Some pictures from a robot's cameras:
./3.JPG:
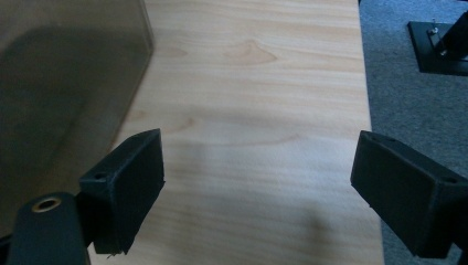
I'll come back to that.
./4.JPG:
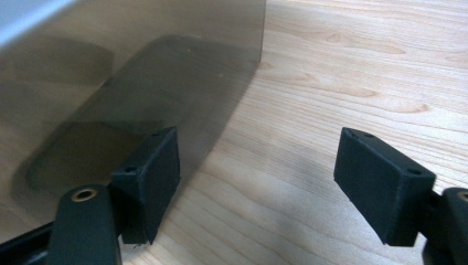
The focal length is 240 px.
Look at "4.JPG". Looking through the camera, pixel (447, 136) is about 0.152 m away.
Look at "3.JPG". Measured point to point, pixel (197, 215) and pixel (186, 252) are 0.018 m apart.
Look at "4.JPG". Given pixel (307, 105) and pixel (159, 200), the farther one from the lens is pixel (307, 105).
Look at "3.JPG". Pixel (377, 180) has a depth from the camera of 0.078 m.
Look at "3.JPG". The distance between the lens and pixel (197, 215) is 0.123 m.
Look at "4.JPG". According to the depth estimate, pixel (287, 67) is 0.204 m from the camera.
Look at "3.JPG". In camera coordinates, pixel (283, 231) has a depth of 0.118 m.
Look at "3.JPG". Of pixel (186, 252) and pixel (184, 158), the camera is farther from pixel (184, 158).
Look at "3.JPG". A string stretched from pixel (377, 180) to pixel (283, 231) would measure 0.056 m.
